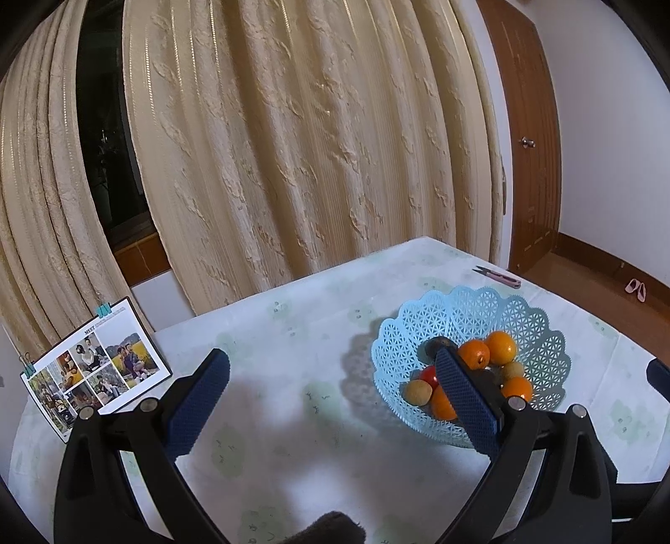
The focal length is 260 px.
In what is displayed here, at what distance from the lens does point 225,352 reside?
36.9cm

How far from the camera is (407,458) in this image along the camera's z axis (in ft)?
0.614

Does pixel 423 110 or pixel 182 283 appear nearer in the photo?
pixel 182 283

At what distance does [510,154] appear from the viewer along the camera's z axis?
1049 millimetres

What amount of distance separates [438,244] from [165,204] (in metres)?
0.646

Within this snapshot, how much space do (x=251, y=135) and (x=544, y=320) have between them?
716 millimetres

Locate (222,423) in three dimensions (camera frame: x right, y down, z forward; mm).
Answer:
(-133, 177, 253)

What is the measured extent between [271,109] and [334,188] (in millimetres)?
277

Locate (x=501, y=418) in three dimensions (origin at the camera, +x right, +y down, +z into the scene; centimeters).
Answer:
(5.1, 4.3, 5.7)

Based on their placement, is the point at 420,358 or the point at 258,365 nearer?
the point at 420,358

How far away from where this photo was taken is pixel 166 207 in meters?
0.504

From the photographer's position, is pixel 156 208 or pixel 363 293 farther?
pixel 156 208

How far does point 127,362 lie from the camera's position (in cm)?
29.0

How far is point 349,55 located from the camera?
1.852ft

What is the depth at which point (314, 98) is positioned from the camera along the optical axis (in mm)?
555

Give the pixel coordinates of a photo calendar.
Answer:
[94, 368]

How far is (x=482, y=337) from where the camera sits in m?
0.283

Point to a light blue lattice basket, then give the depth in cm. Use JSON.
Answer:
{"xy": [540, 331], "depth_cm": 22.0}

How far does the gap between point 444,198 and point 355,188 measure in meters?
0.366
